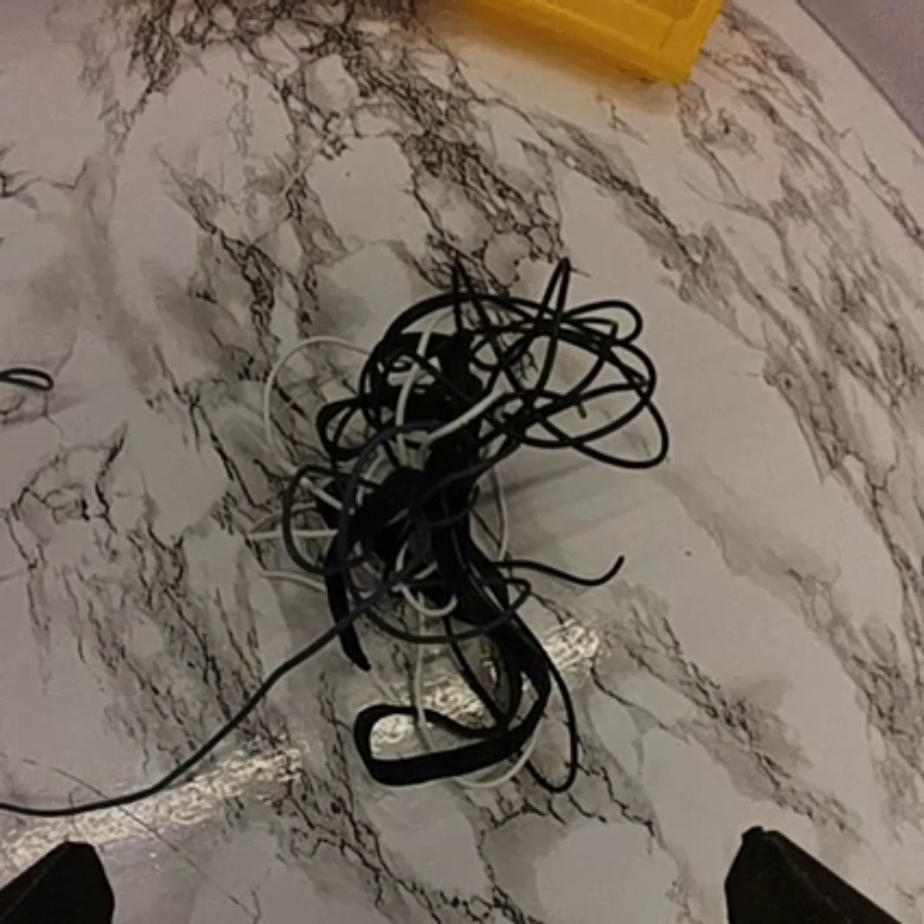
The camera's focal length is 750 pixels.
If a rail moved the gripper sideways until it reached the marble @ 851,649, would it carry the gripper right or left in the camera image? right
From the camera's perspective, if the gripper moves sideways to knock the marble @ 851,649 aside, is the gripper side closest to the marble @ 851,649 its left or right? right
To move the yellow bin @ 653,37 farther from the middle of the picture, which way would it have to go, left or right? right
